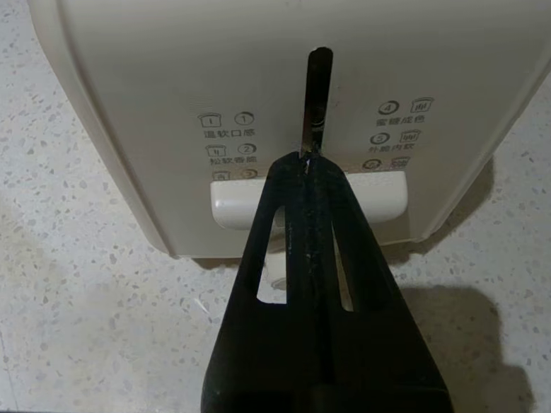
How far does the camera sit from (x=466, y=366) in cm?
21.8

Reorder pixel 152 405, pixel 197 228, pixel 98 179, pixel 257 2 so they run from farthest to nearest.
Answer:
pixel 98 179 → pixel 152 405 → pixel 197 228 → pixel 257 2

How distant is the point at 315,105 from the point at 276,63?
0.64 inches

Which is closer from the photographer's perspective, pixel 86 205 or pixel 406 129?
pixel 406 129

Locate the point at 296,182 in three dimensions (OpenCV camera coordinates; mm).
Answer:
(5, -6, 113)

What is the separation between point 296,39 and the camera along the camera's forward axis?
92 mm

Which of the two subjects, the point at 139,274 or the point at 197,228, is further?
the point at 139,274

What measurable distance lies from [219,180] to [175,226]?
0.118ft

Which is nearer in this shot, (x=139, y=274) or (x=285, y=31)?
(x=285, y=31)

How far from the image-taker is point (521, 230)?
9.64 inches

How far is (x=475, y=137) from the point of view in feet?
0.417

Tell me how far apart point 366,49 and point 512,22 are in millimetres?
30

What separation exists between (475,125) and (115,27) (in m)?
0.093

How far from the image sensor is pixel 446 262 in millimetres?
237

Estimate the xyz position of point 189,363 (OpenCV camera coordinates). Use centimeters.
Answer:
(-4.1, 7.5, 21.5)

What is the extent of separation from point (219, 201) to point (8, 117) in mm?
205

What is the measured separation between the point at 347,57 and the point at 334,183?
0.030 meters

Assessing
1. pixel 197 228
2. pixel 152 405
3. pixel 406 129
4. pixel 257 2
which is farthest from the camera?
pixel 152 405

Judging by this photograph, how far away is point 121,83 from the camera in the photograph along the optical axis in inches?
3.80

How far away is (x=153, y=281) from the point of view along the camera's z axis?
23.0 centimetres

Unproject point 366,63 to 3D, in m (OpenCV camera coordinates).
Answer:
(0.020, -0.031, 0.099)

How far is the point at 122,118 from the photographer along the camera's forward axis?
0.106 m

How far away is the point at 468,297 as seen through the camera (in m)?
0.230
